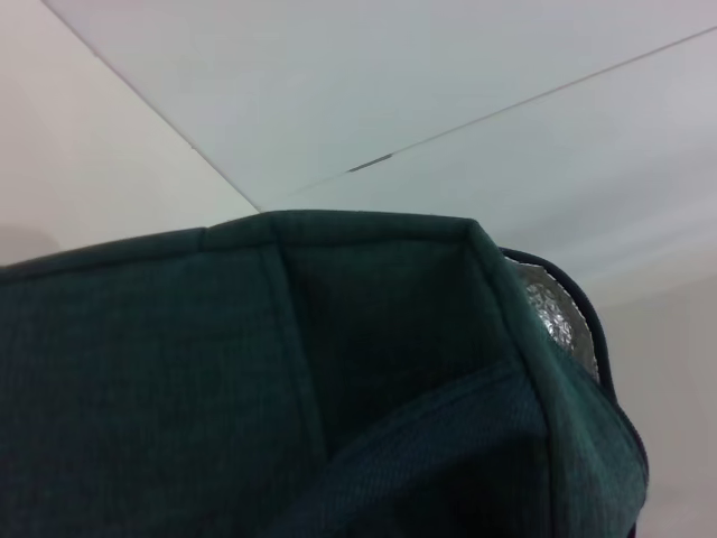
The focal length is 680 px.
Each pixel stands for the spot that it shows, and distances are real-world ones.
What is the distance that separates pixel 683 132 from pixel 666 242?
1.302 ft

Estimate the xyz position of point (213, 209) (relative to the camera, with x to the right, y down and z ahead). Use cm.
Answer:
(-11.6, -5.3, 57.3)

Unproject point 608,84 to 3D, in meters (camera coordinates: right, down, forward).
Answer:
(0.230, -0.168, 0.616)

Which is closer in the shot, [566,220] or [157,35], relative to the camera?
[157,35]

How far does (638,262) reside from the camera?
116.2 cm

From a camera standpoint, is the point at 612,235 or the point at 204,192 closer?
the point at 204,192

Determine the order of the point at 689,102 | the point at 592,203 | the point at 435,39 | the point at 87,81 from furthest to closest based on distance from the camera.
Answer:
the point at 592,203 → the point at 689,102 → the point at 435,39 → the point at 87,81

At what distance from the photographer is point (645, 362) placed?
1.412 meters

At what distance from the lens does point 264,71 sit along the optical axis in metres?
0.496

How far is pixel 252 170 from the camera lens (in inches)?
24.37

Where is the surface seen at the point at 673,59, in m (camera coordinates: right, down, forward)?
(0.281, -0.185, 0.601)

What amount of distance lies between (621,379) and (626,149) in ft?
2.637

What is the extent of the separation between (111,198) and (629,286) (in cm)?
111.5

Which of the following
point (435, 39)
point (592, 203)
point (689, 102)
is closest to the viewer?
point (435, 39)

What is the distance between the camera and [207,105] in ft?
1.703

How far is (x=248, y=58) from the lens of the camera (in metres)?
0.480

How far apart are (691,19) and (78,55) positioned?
464 mm

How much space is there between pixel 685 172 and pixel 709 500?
823 millimetres

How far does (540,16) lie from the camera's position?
50.9cm

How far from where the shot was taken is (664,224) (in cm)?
101.0

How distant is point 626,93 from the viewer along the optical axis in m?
0.637

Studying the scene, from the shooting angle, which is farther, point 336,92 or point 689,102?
point 689,102

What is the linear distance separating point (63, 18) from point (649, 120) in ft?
1.812
